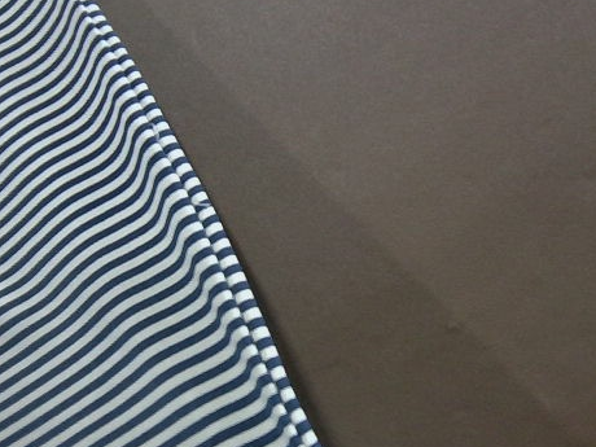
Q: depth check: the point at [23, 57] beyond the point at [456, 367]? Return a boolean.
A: true
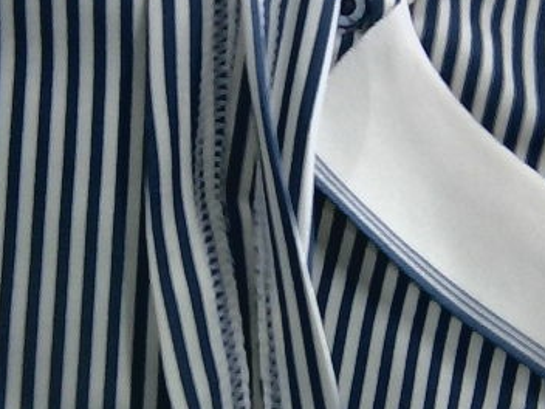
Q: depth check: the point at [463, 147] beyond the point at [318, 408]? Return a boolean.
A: true
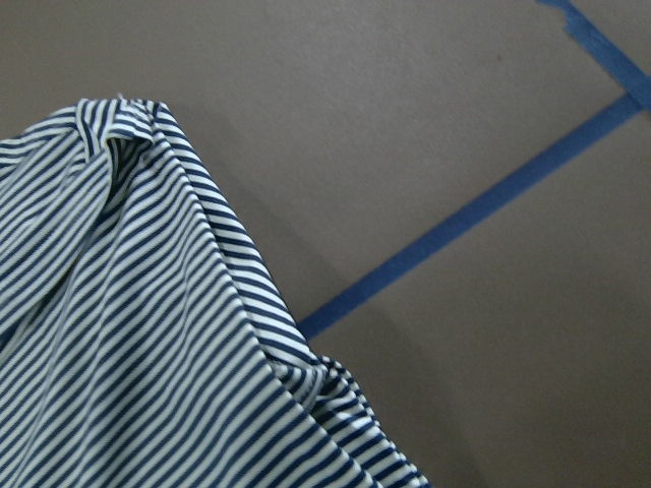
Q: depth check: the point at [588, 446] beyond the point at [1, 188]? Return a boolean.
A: false
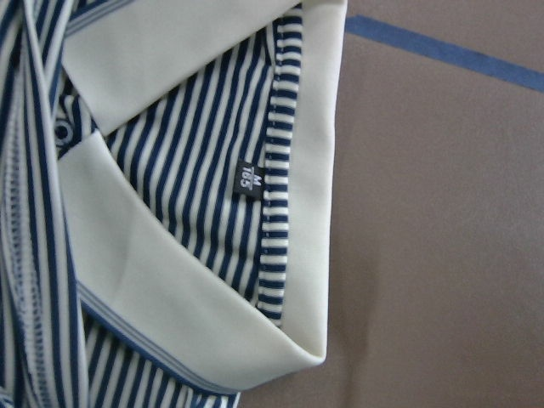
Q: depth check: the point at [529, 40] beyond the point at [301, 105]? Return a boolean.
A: true
